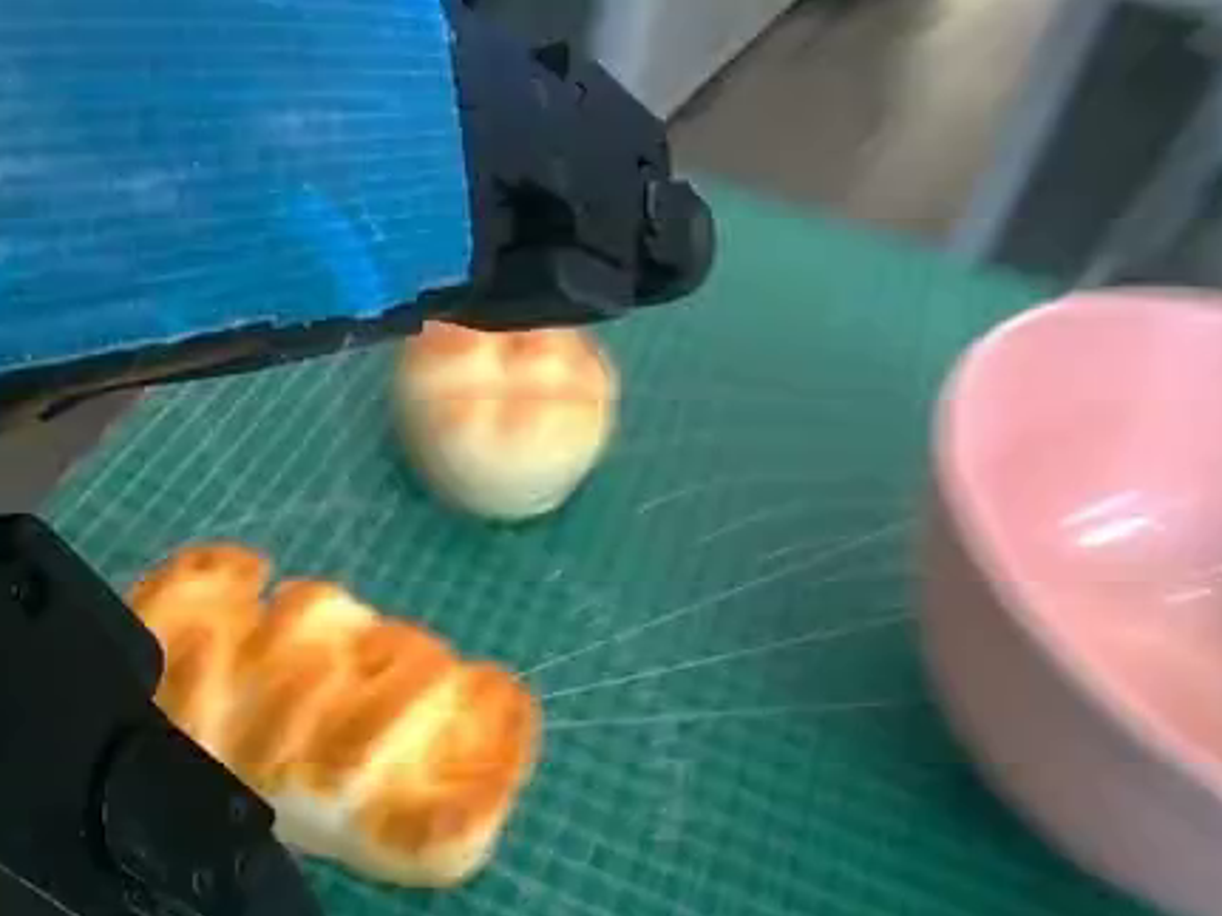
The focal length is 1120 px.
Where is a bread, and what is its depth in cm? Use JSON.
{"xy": [506, 418], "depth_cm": 35.3}
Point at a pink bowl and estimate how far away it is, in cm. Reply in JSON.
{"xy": [1155, 548], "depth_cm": 36.6}
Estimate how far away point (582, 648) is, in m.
0.340
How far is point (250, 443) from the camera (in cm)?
38.5
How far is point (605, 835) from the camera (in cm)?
29.7
